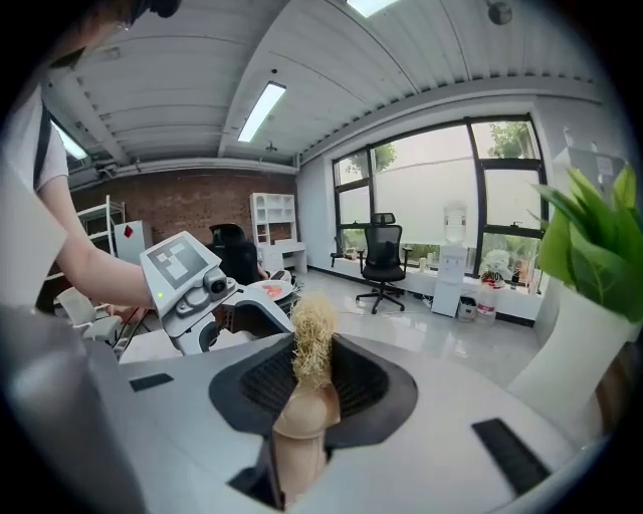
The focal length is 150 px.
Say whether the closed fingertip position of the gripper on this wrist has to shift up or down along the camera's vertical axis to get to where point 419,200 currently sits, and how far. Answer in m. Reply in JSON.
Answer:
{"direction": "up", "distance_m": 0.971}

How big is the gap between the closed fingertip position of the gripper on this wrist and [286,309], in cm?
28.0

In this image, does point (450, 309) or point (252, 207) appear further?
point (252, 207)

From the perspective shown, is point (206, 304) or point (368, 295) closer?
point (206, 304)

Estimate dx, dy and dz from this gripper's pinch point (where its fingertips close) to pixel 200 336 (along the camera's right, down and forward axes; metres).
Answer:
(-0.120, 0.031, 0.023)

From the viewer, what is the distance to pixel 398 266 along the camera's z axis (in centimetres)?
191.9

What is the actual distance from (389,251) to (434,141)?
6.025 ft

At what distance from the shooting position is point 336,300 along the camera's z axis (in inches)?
88.79

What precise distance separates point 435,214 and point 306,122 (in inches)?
99.27

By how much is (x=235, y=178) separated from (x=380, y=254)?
325.8 centimetres

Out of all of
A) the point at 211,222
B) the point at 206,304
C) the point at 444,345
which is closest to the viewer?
the point at 206,304

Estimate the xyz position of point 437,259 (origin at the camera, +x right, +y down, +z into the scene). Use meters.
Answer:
(1.849, -0.001, 1.986)

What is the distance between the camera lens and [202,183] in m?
2.442

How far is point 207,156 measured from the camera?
2448 mm

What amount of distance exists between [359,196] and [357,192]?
9.7 centimetres

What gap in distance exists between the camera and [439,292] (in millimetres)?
1504

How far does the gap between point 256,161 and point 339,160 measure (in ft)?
5.750

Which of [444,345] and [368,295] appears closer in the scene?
[444,345]

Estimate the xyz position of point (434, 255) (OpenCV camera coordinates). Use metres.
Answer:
(1.808, -0.063, 2.009)

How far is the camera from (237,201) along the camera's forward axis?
9.695 feet

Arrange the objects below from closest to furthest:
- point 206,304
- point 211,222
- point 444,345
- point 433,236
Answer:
1. point 206,304
2. point 444,345
3. point 433,236
4. point 211,222

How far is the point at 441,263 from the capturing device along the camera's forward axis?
1.434 metres

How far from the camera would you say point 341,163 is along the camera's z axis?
2.907m

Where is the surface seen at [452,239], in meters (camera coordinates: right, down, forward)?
(1.489, -0.223, 1.343)

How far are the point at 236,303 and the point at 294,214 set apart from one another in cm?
364.5

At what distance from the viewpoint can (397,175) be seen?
2.157m

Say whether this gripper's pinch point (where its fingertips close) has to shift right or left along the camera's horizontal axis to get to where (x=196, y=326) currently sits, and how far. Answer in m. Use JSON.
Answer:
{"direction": "left", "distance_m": 0.127}
